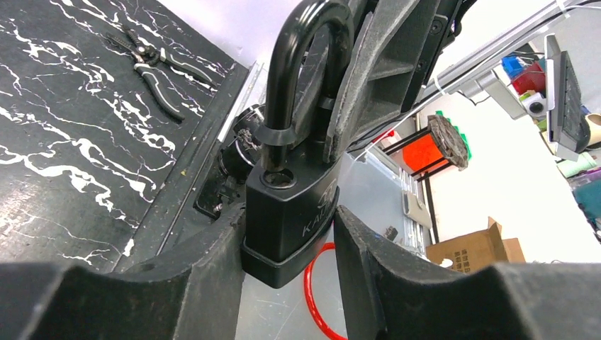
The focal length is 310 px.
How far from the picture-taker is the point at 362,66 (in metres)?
0.107

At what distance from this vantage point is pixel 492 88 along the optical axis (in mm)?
594

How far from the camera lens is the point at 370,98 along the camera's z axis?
0.496ft

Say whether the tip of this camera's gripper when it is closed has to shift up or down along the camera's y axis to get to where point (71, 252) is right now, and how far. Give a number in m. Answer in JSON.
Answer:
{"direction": "down", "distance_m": 0.064}

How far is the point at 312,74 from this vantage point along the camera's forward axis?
109 mm

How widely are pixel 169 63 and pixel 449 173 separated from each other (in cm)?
256.2

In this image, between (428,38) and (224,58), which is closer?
(428,38)

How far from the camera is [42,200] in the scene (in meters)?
0.313

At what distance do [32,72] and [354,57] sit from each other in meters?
0.426

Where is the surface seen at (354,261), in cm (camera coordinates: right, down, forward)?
(1.8, 2.7, 9.4)

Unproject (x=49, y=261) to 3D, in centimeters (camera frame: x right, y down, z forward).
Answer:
(-24.0, 8.6, 29.6)

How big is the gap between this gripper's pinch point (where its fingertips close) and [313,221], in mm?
36

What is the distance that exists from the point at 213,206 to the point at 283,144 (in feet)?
1.193

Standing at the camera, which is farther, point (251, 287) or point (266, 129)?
point (251, 287)

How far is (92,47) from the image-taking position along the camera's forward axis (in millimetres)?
427

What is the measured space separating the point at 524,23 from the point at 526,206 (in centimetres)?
204.4

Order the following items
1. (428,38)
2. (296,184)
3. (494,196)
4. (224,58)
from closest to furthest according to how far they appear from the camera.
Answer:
(296,184) → (428,38) → (224,58) → (494,196)

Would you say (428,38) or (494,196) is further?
(494,196)

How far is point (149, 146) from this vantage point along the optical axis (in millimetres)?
418

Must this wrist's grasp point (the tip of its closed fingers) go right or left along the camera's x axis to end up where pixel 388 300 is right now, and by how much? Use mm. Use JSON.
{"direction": "right", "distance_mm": 21}

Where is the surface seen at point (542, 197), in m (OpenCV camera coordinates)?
(1.701, 0.172, 2.079)

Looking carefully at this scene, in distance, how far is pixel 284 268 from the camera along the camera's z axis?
0.378ft

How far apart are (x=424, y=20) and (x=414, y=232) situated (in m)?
0.713

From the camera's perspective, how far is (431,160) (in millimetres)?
1869

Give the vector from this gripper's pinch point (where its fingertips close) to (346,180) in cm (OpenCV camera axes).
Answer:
(11.7, -0.1, 53.7)

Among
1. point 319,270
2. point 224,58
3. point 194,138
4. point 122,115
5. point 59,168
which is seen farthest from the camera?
point 224,58

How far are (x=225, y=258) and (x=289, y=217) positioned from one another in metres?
0.025
